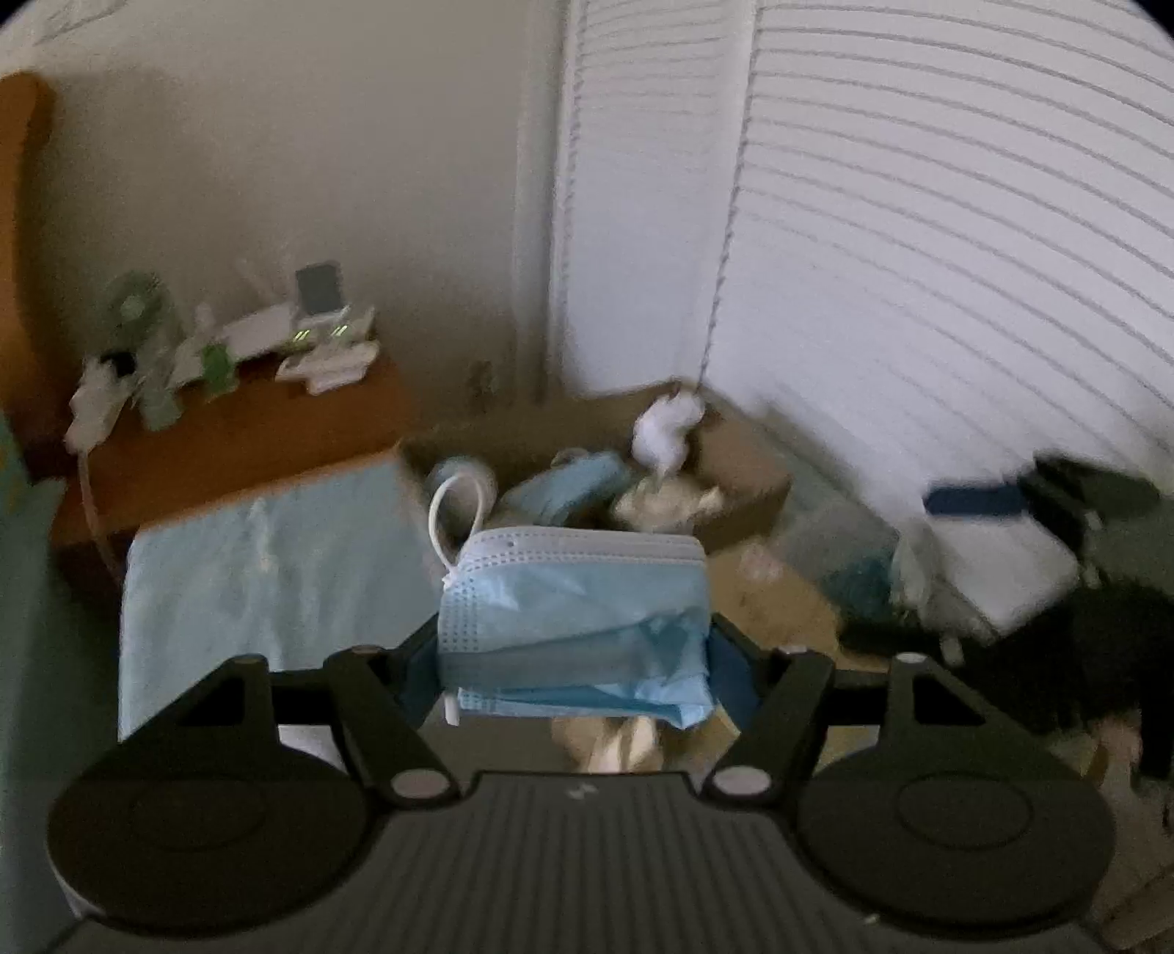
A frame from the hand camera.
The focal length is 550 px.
Find the distance between the box at (731,455) and the camera. Report lengths in centimetres.

39 cm

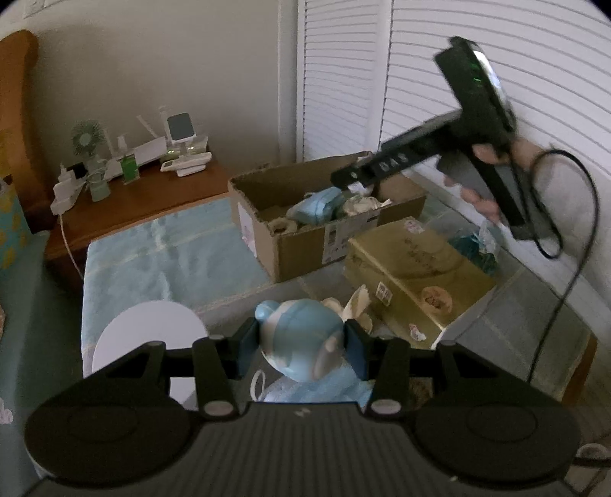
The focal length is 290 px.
Find the distance between the cardboard box at (427,292) and the camera. Report lengths in centimetres.

22 cm

